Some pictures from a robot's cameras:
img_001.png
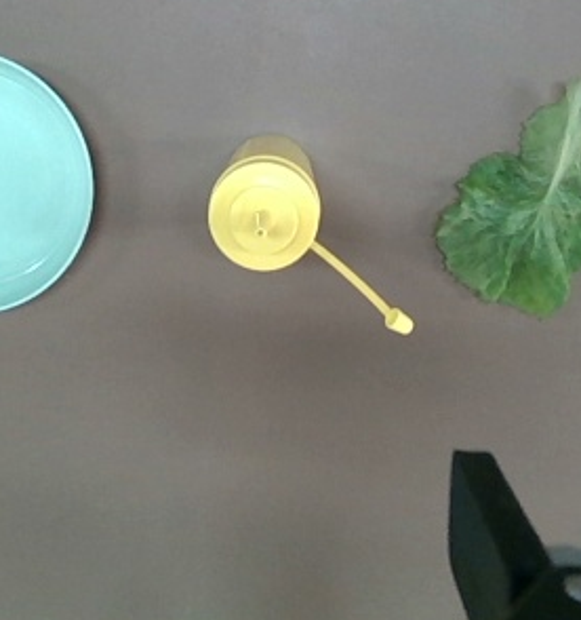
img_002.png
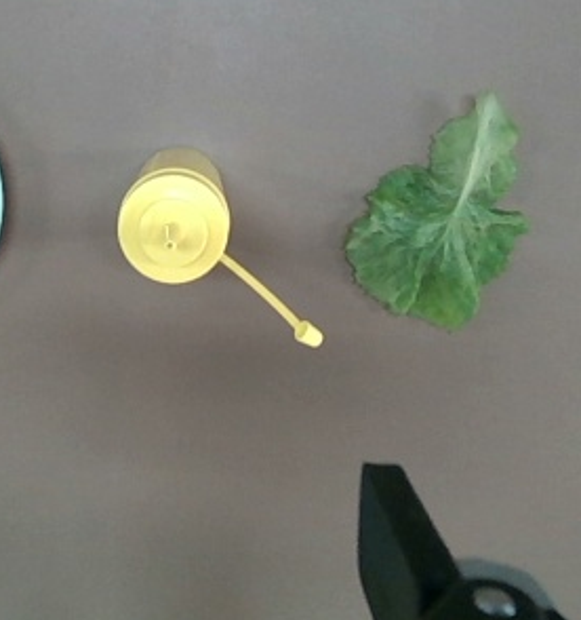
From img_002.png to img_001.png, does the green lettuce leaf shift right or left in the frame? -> right
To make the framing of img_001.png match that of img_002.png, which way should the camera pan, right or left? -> right
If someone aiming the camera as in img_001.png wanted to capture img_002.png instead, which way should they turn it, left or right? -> right
